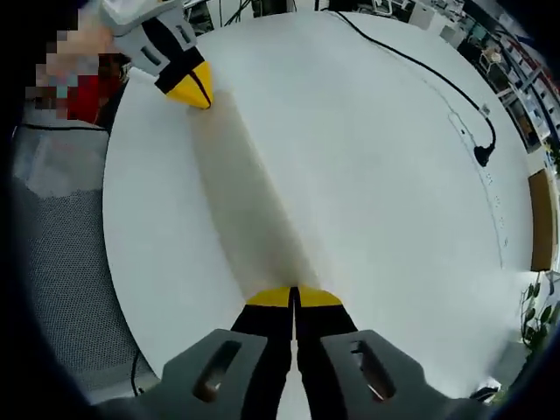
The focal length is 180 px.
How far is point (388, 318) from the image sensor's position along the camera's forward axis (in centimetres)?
14.1

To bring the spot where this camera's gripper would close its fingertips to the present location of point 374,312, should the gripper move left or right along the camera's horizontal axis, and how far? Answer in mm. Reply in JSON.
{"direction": "right", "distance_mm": 70}

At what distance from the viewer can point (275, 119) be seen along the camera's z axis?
19.1cm

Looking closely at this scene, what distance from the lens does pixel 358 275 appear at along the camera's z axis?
153mm

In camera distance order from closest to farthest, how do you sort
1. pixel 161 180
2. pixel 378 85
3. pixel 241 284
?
pixel 241 284 → pixel 161 180 → pixel 378 85

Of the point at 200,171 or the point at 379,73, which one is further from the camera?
the point at 379,73

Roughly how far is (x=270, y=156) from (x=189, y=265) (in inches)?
5.40

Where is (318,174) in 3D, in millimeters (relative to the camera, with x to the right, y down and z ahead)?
(28, -29, 175)

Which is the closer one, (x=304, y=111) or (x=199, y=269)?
(x=199, y=269)

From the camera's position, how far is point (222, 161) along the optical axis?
0.579 feet

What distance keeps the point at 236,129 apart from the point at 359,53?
10.36 inches

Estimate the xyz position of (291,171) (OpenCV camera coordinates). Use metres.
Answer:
(0.002, -0.033, 0.176)

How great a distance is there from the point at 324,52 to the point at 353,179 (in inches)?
9.39

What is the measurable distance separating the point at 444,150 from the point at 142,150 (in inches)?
16.65

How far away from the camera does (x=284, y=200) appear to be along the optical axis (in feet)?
0.556

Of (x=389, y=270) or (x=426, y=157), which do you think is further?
(x=426, y=157)

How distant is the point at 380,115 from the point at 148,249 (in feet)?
1.048

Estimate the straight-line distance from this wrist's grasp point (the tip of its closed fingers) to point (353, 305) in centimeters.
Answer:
6.4

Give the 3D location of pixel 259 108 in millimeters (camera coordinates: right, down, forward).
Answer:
(-36, -115, 196)

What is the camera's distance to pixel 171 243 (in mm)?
161

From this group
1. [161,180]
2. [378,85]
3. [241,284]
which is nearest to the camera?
[241,284]

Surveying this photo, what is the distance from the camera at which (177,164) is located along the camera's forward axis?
182 mm

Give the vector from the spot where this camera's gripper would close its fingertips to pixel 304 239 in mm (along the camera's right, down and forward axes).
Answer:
(1, -25, 33)

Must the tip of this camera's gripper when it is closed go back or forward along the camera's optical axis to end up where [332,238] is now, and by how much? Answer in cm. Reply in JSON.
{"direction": "forward", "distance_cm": 3.3}

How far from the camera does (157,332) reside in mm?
137

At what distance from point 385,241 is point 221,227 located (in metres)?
0.156

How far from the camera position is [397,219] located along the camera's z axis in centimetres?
16.3
